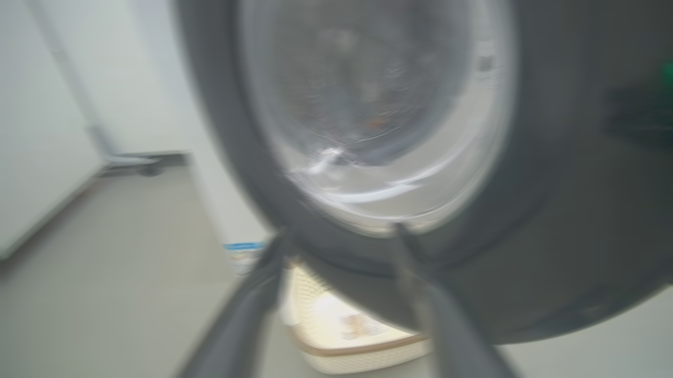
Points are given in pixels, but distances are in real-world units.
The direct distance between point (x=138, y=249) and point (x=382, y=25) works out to 81.0 centimeters.
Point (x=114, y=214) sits 82.5 centimeters from the camera.
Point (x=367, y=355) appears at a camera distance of 37.7 centimeters.
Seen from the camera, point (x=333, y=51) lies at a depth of 39.3 centimeters.
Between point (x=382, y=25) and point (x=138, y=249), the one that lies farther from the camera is point (x=138, y=249).
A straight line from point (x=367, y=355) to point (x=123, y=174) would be 114.4 centimeters long.
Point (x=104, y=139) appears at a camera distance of 92.2 centimeters.
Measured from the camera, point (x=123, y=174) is 101.7 centimeters away.
